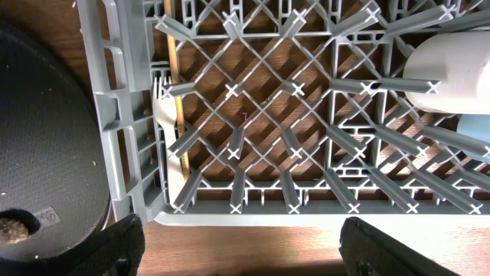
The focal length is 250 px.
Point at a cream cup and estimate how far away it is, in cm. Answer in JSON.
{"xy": [452, 73], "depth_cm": 19.7}
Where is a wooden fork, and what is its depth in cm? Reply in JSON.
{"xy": [165, 115], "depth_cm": 27.9}
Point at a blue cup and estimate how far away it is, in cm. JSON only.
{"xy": [477, 126], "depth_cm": 24.6}
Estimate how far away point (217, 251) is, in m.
0.352
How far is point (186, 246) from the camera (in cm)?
35.3
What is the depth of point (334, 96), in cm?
27.3
